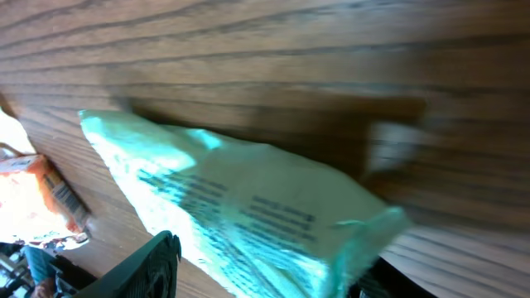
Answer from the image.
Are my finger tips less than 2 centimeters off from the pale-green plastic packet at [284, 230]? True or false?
False
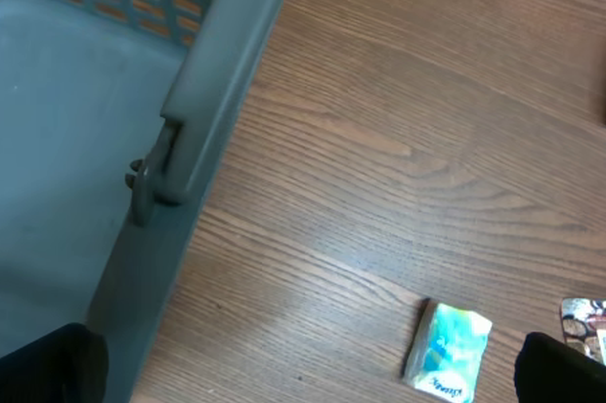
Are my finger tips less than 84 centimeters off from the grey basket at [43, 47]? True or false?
True
